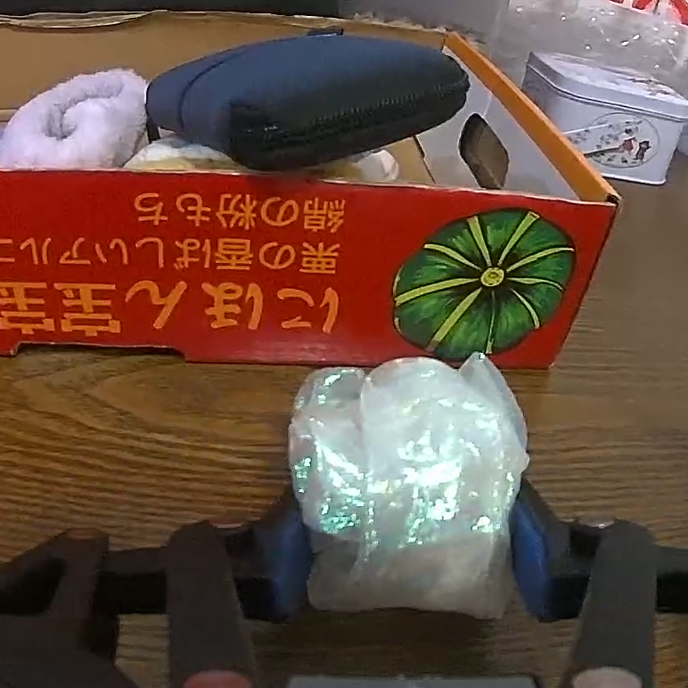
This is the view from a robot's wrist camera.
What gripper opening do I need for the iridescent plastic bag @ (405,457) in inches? 1.7 inches
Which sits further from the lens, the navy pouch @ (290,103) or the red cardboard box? the red cardboard box
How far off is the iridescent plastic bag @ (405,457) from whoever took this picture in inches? 4.8 inches
